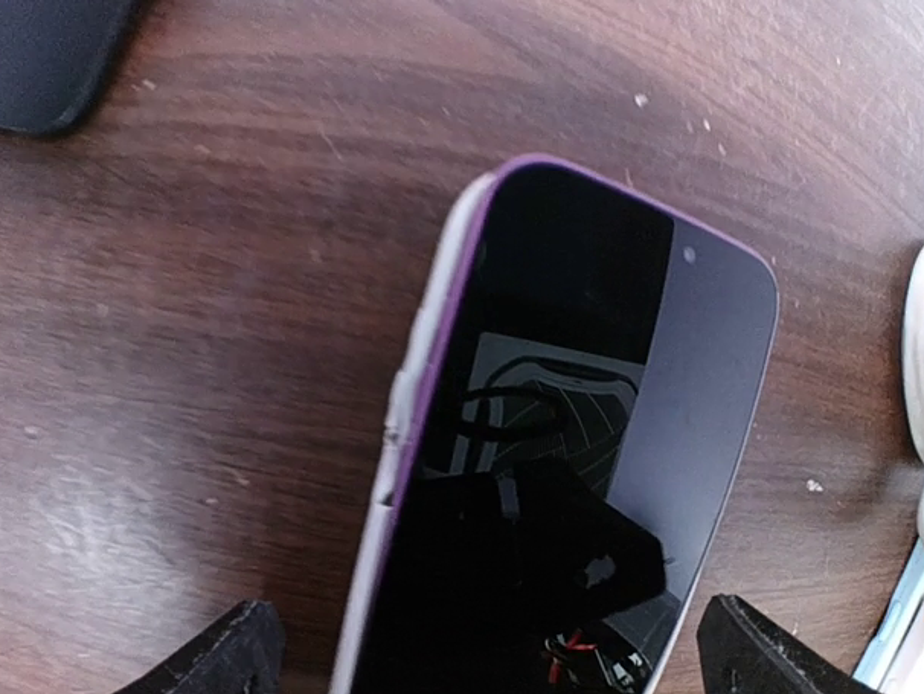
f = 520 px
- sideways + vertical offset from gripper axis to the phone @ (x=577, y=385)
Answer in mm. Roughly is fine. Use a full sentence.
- Along its own axes, the gripper should go toward the phone @ (x=577, y=385) by 16 mm right and 45 mm up.
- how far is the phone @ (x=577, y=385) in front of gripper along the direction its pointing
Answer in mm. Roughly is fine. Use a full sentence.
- Along the tool axis, the phone @ (x=577, y=385) sits beyond the tool tip by 22 mm.
